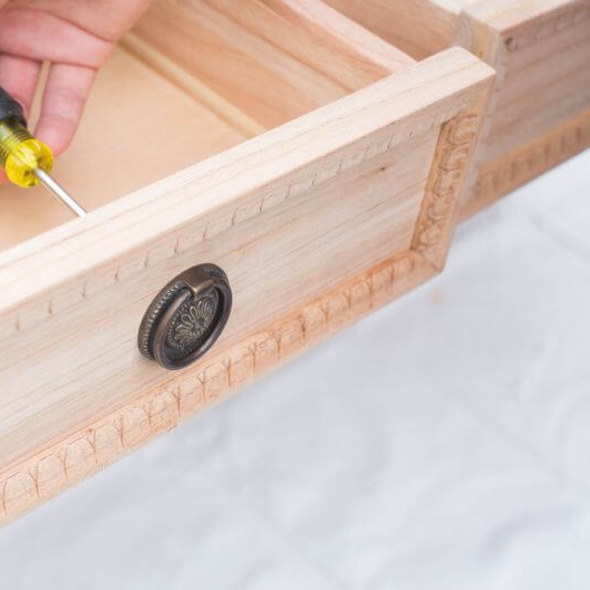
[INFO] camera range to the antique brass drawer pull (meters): 0.820
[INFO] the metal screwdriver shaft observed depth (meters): 0.860
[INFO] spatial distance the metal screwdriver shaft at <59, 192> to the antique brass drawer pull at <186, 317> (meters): 0.091
